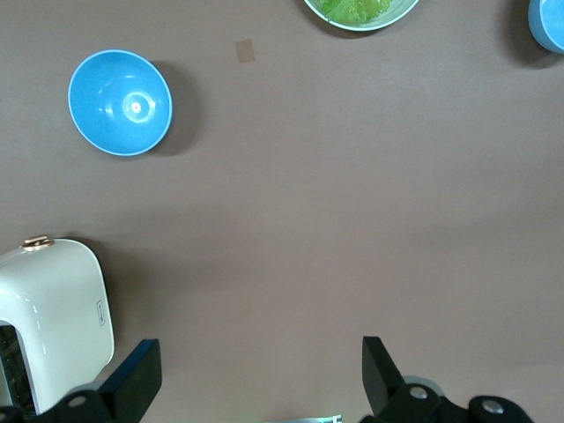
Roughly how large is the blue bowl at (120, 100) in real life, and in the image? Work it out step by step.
Real span ≈ 13.5 cm
Opposite edges: (84, 137), (154, 67)
Span in pixels = √((154 - 84)² + (137 - 67)²) = 99 px
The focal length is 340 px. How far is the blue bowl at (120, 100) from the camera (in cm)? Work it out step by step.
Distance from the camera = focal length · real span / span in pixels = 340 · 13.5 / 99 = 46.4 cm
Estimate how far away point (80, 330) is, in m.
0.479
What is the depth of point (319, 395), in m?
0.623
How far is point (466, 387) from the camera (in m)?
0.629
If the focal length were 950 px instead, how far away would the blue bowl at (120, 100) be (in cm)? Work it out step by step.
Distance from the camera = focal length · real span / span in pixels = 950 · 13.5 / 99 = 129.5 cm
